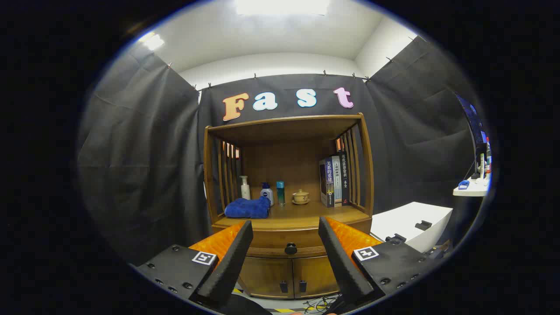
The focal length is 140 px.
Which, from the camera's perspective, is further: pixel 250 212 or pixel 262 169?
pixel 262 169

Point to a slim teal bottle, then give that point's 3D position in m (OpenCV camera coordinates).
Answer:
[280, 192], at (-0.013, 0.174, 0.726)

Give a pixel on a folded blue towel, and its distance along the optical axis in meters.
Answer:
(248, 208), 0.516 meters

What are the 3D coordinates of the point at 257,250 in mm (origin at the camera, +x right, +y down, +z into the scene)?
(-91, 354, 412)

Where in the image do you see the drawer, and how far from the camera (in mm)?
(284,241), 408 mm

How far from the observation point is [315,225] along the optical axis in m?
0.415

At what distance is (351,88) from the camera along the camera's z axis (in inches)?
52.80

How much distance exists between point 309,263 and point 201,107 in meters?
1.919

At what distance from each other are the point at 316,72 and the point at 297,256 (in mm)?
2083

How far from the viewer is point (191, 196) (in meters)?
1.036

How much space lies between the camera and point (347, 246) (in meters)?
0.082

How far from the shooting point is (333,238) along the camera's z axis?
99 mm

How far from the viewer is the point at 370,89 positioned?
1359mm

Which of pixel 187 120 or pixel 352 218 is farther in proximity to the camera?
pixel 187 120

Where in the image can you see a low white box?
[409, 223]

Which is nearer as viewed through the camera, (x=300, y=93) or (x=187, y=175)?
(x=187, y=175)

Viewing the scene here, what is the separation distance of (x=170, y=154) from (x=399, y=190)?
2.188 meters

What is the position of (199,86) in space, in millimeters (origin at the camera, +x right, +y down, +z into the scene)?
(-1228, -1284, 1535)

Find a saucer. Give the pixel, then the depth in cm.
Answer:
(300,203), 70.7 cm

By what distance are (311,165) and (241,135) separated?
16.96 inches

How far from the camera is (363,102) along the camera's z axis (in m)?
1.301

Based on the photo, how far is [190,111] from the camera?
1.263 meters

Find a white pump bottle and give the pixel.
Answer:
[245, 188]
